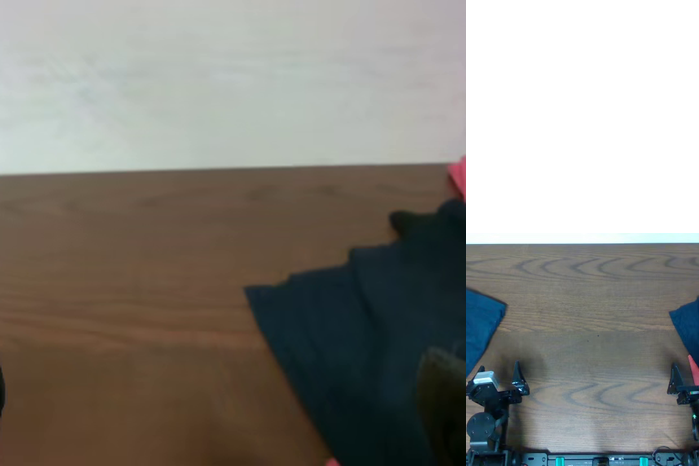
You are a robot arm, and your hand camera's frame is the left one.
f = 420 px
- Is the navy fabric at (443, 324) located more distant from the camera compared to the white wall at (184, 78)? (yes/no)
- no
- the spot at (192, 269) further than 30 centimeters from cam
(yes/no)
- yes
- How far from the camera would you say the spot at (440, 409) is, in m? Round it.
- The depth of the spot at (440, 409) is 0.09 meters.
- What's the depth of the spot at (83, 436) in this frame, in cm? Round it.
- The distance from the camera to the spot at (83, 436) is 26 centimeters.
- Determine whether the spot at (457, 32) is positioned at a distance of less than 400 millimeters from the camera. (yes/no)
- no
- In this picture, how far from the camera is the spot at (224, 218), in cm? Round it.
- The spot at (224, 218) is at a depth of 49 centimeters.
